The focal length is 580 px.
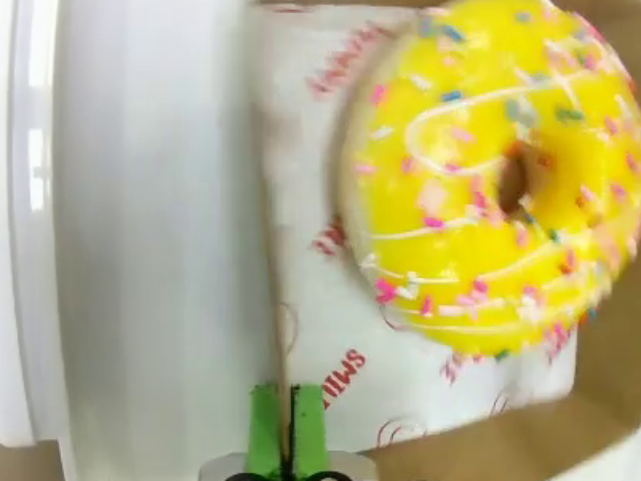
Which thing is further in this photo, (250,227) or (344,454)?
(250,227)

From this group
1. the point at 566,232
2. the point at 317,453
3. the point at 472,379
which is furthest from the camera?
the point at 472,379

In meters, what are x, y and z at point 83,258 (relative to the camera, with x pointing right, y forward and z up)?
(-0.055, 0.127, -0.004)

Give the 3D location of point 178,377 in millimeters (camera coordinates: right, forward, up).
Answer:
(-37, 144, -36)

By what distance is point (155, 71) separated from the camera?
123 millimetres

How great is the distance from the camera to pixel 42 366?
113 millimetres

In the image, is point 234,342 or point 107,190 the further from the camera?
point 234,342

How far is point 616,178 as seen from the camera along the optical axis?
5.33 inches

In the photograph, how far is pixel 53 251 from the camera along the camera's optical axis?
111 millimetres

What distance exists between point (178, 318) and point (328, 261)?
0.135 feet

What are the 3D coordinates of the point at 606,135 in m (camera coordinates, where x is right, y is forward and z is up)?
(0.072, 0.132, 0.027)

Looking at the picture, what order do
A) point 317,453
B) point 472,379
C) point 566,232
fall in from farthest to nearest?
1. point 472,379
2. point 566,232
3. point 317,453

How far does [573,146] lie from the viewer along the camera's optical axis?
0.13m

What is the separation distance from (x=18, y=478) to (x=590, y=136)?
181mm

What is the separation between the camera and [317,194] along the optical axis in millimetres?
144

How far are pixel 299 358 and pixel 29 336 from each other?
71mm

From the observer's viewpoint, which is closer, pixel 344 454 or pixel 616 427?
pixel 344 454

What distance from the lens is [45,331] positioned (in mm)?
112

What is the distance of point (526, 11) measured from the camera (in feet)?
0.41

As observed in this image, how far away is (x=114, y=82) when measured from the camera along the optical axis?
0.12 meters

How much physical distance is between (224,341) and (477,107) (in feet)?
0.28

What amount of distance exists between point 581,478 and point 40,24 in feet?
0.86

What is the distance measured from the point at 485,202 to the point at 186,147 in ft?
0.23
